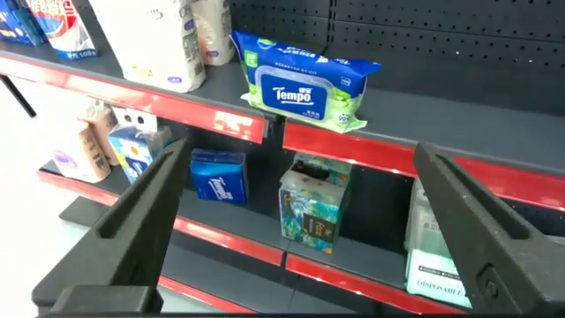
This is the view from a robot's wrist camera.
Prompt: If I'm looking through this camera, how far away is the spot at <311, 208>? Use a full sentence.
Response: The z-distance from the camera to the spot at <311, 208> is 0.622 m.

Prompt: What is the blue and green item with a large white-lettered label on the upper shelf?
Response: A pack of Tempo wipes

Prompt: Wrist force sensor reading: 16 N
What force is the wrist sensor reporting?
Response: 16 N

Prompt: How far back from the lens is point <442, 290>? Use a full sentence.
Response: Along the camera's viewing axis, point <442, 290> is 0.601 m out.

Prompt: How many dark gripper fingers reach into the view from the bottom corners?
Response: Two

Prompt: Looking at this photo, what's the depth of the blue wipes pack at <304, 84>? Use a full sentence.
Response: In camera coordinates, the blue wipes pack at <304, 84> has a depth of 0.384 m.

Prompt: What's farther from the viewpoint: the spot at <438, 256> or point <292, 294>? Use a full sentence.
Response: Ranking the spot at <438, 256> and point <292, 294> by depth, the farther comes out as point <292, 294>.

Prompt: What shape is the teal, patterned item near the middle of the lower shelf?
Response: It is roughly a cube, like a box.

